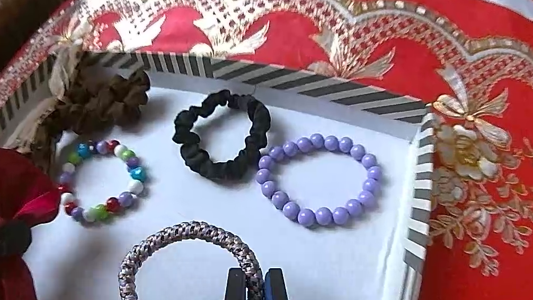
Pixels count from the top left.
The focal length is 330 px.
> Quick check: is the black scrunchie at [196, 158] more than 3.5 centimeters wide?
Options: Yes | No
Yes
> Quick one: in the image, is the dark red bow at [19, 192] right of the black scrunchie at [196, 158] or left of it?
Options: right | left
left
